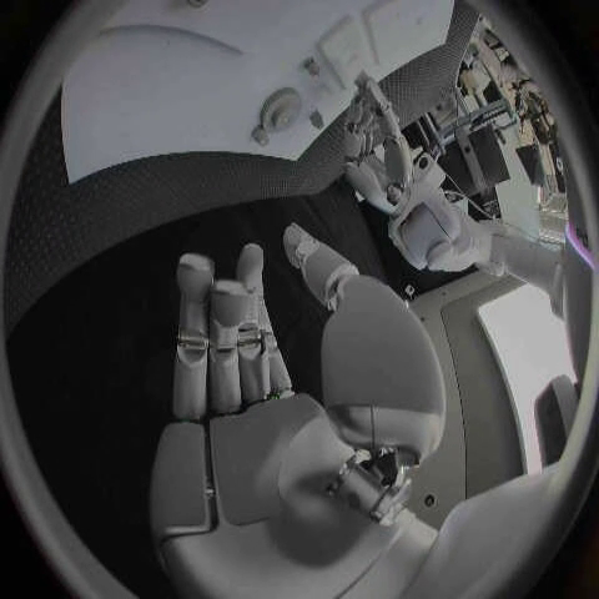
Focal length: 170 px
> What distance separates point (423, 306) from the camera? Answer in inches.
That's 88.2 in.
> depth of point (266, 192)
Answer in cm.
About 42.0 cm from the camera.
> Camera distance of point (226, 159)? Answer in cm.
About 21.2 cm.
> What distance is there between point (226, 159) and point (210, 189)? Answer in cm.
Estimated: 5.9 cm.
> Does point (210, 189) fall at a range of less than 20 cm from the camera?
no
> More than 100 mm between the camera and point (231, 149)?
yes
